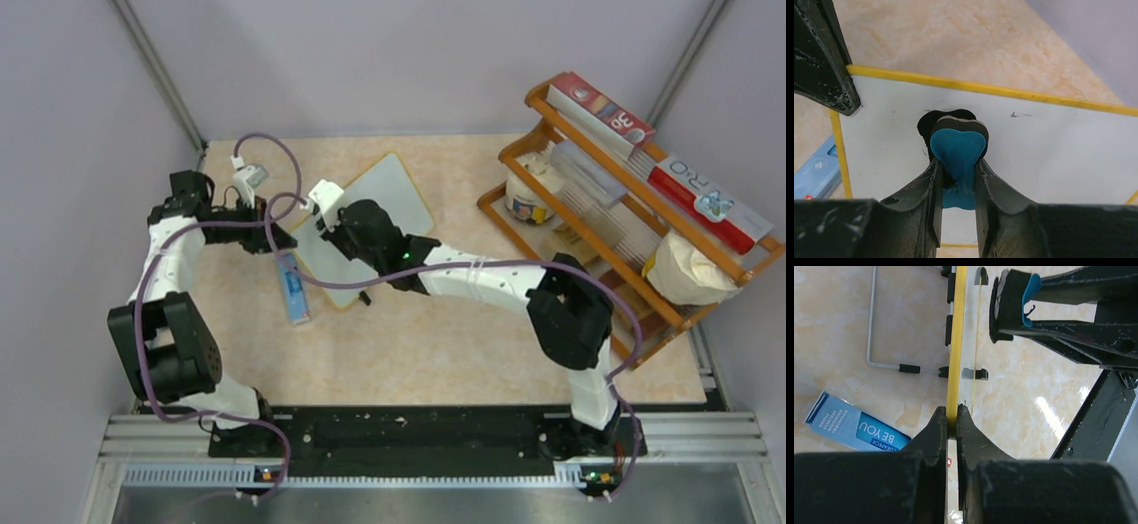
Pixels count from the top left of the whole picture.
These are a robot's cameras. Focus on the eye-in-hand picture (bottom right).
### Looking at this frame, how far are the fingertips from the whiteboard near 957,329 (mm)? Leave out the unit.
56

